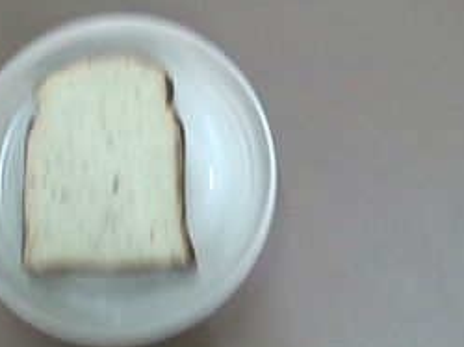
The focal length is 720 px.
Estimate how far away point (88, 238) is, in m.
0.44
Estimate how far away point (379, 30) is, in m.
0.45
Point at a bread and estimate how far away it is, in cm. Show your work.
Pixel: (103, 154)
Edge pixels: (103, 54), (108, 271)
Apparent size = √((108 - 103)² + (271 - 54)²) = 217 px
Real size ≈ 13.5 cm
Depth = focal length · real size / apparent size = 720 · 13.5 / 217 = 44.8 cm
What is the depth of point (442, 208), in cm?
42.9
